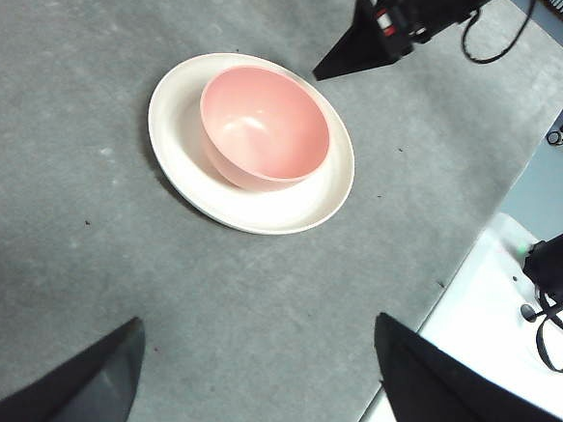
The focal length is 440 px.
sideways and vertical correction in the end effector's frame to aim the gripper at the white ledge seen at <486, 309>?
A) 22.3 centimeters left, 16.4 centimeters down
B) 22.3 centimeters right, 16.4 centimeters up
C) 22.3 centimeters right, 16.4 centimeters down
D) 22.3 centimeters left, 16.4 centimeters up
C
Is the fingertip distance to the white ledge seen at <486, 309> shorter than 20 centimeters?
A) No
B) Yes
A
